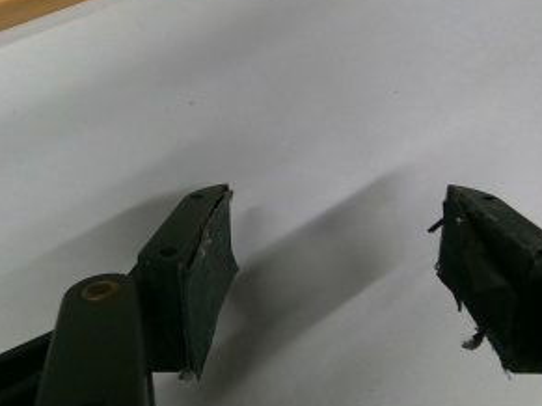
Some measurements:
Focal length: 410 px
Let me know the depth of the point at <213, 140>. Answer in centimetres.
~12.2 cm
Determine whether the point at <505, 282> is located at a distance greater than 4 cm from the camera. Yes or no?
yes
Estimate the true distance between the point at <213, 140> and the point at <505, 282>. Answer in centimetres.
~8.6 cm
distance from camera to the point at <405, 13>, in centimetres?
~13.8 cm
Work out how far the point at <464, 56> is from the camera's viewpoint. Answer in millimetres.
~138 mm
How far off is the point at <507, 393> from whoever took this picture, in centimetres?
~12.1 cm
